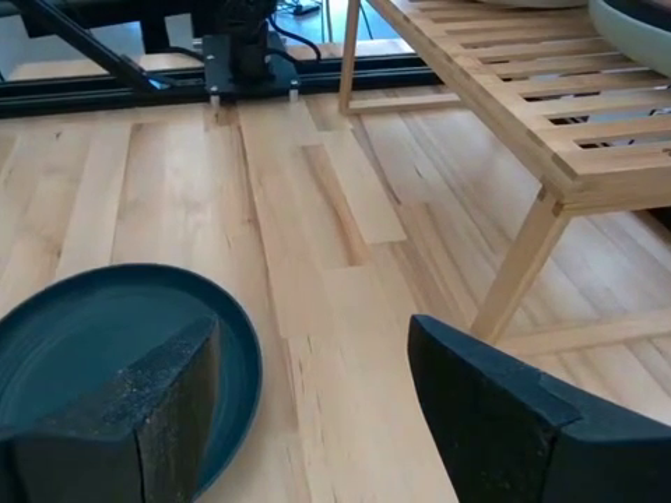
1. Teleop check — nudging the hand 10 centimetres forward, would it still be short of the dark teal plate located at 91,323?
Yes
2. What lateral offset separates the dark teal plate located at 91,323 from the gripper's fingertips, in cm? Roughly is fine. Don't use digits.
Fifteen centimetres left
